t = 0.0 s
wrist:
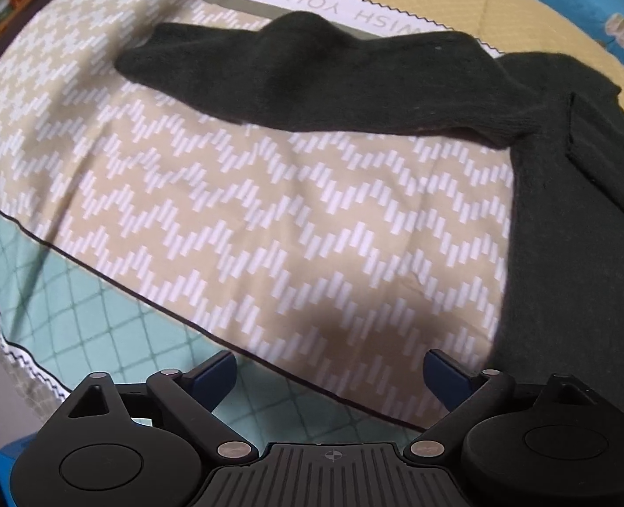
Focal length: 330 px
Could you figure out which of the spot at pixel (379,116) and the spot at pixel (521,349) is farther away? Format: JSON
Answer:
{"answer": "spot at pixel (379,116)"}
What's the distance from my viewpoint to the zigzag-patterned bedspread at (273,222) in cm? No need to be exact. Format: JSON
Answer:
{"answer_cm": 19}
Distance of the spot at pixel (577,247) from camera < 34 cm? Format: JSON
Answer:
{"answer": true}
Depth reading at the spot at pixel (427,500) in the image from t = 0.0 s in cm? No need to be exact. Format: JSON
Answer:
{"answer_cm": 4}
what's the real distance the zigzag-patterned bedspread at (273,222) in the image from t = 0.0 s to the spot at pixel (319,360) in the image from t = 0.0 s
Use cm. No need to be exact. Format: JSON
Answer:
{"answer_cm": 8}
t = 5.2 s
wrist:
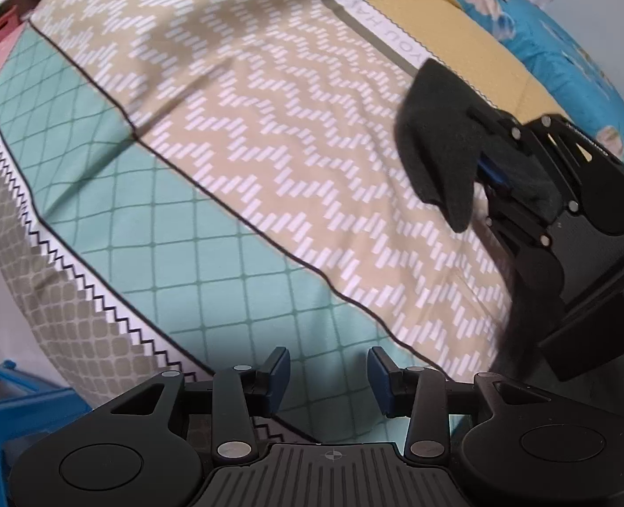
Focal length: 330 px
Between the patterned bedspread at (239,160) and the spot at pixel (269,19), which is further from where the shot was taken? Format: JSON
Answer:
{"answer": "spot at pixel (269,19)"}
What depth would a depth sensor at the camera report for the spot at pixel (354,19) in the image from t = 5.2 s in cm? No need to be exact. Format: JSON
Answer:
{"answer_cm": 32}
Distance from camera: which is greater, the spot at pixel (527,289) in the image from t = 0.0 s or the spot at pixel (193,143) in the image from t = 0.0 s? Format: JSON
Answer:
{"answer": "spot at pixel (193,143) in the image from t = 0.0 s"}
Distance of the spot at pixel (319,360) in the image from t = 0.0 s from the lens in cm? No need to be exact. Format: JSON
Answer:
{"answer_cm": 17}
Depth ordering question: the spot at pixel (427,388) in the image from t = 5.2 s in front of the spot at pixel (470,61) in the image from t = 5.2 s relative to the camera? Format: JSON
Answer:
{"answer": true}
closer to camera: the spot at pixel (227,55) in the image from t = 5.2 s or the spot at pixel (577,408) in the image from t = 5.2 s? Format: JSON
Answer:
{"answer": "spot at pixel (577,408) in the image from t = 5.2 s"}
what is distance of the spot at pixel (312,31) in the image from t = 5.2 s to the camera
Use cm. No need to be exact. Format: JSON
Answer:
{"answer_cm": 29}
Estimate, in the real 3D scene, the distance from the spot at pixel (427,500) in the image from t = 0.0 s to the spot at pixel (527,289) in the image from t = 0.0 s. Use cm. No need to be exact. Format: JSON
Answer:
{"answer_cm": 17}
